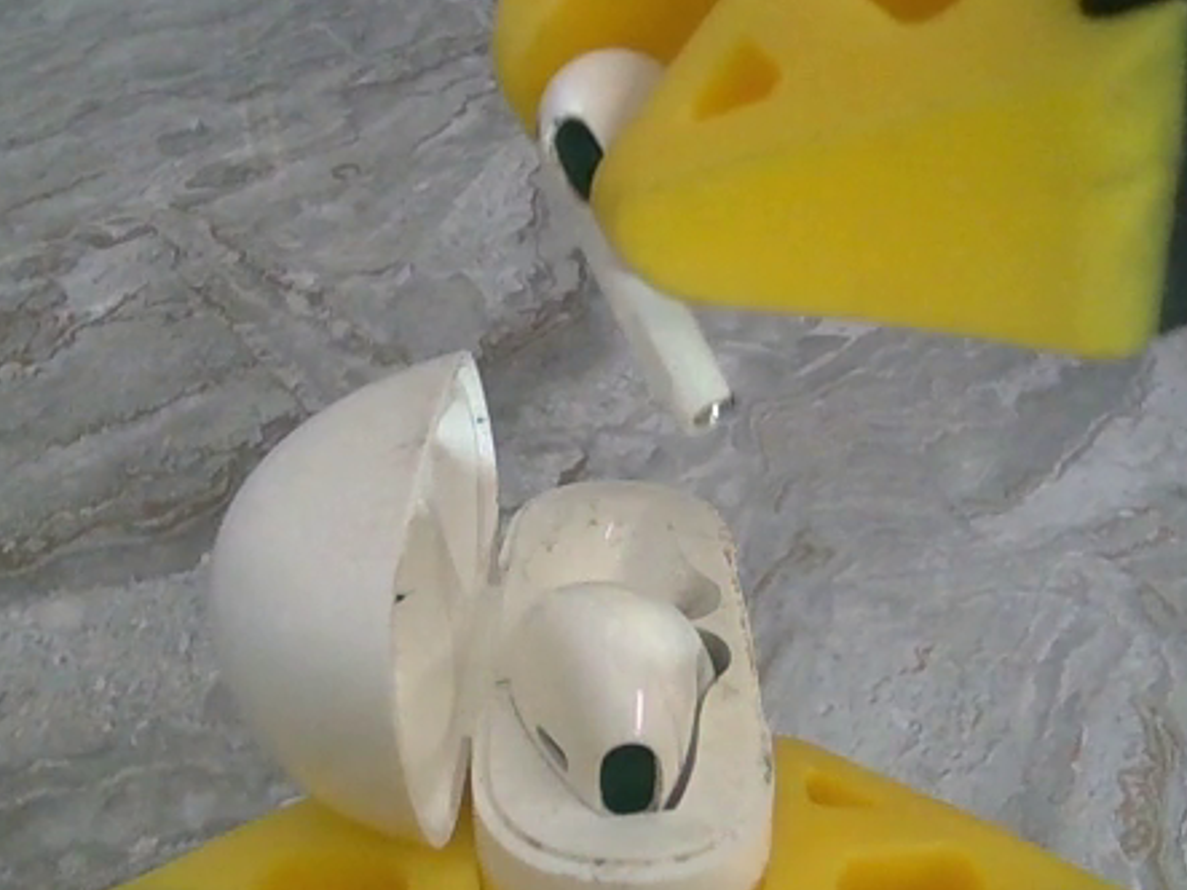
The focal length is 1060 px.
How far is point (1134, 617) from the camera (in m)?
0.332
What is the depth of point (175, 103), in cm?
51.1
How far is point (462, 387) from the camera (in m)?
0.090
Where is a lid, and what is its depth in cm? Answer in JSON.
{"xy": [336, 588], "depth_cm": 6.4}
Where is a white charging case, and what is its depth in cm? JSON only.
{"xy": [617, 869], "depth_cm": 6.2}
